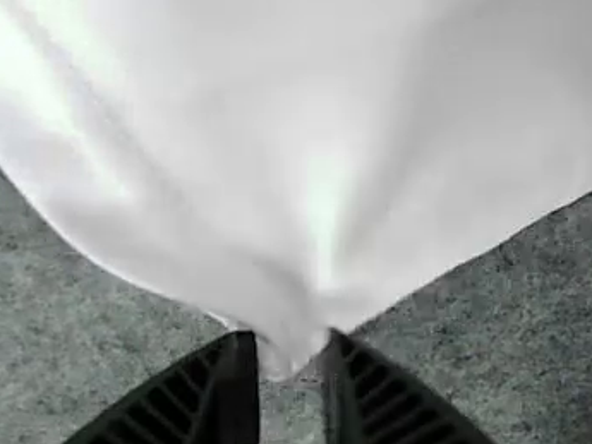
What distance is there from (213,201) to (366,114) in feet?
0.105

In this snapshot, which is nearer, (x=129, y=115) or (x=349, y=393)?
(x=349, y=393)

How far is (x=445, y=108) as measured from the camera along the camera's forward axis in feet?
0.473

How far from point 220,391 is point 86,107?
0.180 feet

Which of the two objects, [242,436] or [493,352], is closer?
[242,436]

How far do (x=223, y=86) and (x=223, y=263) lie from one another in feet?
0.109

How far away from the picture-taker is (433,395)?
0.110 meters

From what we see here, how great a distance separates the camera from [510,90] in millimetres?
144

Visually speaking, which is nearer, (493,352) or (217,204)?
(217,204)

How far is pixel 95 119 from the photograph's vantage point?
0.136 meters

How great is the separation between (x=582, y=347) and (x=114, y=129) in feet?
0.390

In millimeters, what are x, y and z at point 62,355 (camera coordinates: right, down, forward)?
(-50, 29, 166)

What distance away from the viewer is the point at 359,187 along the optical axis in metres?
0.145

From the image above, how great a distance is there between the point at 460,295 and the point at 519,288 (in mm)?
13

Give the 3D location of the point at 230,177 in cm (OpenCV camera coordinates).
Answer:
(-1.2, -0.8, 14.2)

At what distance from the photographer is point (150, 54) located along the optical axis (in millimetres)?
133

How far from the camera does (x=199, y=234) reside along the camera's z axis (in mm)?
144

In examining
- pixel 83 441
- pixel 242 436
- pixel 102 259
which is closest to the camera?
pixel 83 441

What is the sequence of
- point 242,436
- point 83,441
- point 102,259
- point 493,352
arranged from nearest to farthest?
point 83,441 → point 242,436 → point 102,259 → point 493,352

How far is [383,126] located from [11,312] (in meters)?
0.084

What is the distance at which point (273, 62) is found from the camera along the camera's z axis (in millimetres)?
136

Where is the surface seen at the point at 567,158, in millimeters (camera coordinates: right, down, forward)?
(53, -12, 154)

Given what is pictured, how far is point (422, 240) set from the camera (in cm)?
15.5
